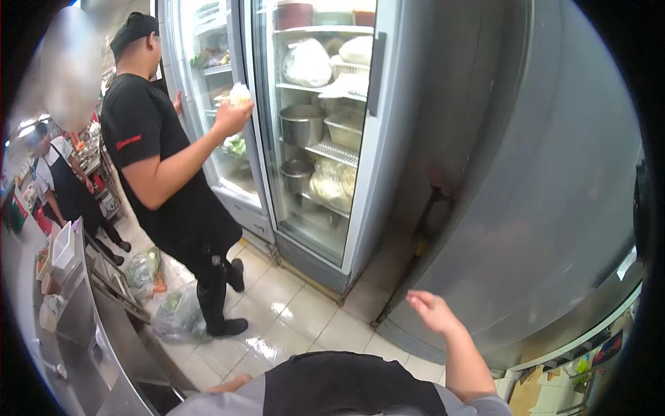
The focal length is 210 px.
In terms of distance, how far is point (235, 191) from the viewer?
136.9 cm

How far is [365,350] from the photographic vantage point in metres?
1.175

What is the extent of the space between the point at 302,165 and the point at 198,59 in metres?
0.920

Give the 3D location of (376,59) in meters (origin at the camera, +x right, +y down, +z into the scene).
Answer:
(0.118, -0.355, 0.388)

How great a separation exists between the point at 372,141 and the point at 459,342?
54.1 centimetres

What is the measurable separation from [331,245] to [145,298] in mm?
1518

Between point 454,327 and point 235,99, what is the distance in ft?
2.574

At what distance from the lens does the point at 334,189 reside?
2.848 ft

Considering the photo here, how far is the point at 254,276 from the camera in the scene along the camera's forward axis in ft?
5.113

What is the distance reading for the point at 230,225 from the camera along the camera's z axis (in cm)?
82.0

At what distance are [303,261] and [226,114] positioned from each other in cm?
103.4

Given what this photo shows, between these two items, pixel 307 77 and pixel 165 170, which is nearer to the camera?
pixel 165 170

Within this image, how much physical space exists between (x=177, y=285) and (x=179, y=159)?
4.803ft

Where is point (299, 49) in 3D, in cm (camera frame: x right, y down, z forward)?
(-9.1, -58.2, 59.4)

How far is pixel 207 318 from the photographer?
1.014 m

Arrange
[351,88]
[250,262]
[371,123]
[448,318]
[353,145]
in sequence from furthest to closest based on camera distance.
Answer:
[250,262], [353,145], [351,88], [371,123], [448,318]

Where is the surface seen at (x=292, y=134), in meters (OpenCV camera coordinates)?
(-0.134, -0.320, 0.818)

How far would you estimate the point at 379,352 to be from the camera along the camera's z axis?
1109mm

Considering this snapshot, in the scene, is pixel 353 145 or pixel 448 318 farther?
pixel 353 145

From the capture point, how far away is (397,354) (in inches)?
43.06

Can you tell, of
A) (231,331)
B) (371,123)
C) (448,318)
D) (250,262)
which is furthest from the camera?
(250,262)

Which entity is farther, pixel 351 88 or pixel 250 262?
pixel 250 262

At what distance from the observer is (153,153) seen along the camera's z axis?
1.262 feet
